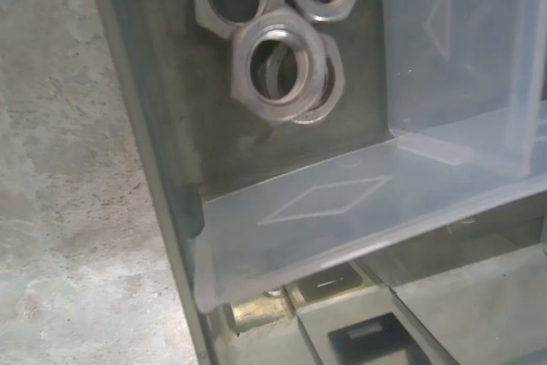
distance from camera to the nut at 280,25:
0.096 m
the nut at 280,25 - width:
0.027 m
